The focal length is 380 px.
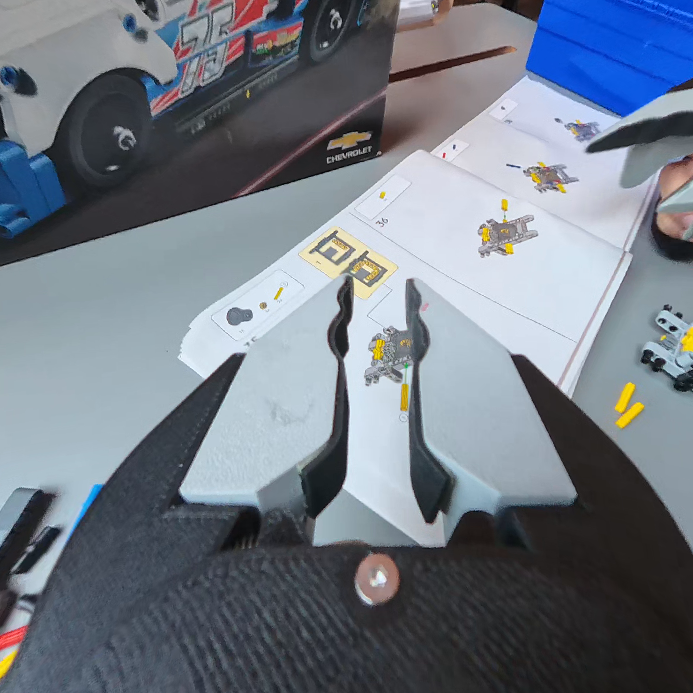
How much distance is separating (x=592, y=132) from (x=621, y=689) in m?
0.510

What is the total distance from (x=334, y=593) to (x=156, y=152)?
0.265 metres

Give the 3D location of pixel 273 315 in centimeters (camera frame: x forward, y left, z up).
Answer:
(23.2, 4.3, 2.0)

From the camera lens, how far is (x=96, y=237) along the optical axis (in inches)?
10.05

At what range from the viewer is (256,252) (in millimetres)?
260

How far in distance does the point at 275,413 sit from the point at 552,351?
0.199 meters

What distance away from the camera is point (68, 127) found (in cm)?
20.4

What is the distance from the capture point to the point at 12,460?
0.185 metres

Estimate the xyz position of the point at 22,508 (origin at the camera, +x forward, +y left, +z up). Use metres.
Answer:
(0.166, 0.125, -0.062)

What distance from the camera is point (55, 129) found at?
20.2 cm

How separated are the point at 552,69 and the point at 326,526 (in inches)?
23.56

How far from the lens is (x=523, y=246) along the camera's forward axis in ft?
0.884

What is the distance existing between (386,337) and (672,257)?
10.37 inches

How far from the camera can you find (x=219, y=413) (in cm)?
8.3

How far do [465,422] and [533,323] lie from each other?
18.7 cm

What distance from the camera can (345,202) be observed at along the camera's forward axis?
0.965ft

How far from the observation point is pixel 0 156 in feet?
0.655

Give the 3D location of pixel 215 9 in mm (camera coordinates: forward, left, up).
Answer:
(195, 70, 182)
